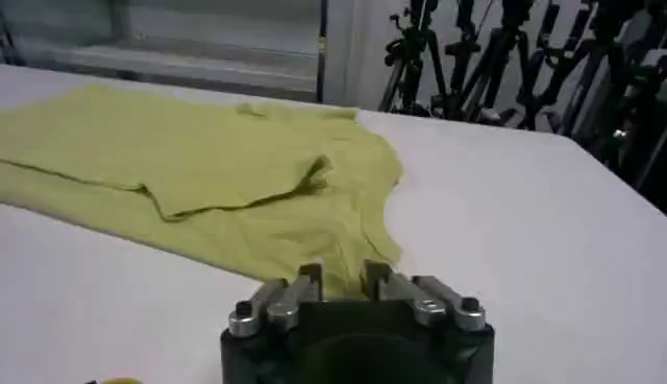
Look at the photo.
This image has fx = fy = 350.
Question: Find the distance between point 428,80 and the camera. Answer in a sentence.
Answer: Point 428,80 sits 134.5 centimeters from the camera.

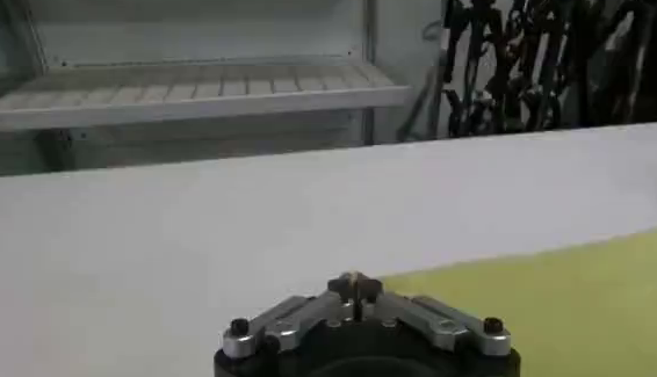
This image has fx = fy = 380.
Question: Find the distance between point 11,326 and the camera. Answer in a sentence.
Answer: Point 11,326 sits 21.1 centimeters from the camera.

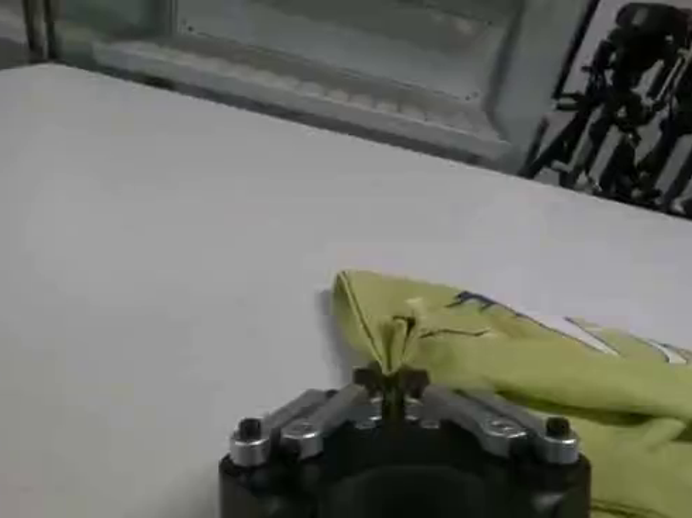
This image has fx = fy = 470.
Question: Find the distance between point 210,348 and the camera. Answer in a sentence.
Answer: Point 210,348 sits 22.9 centimeters from the camera.

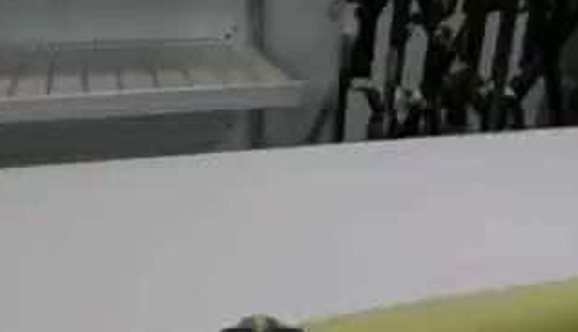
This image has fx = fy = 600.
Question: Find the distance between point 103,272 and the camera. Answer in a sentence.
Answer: Point 103,272 sits 34.6 centimeters from the camera.

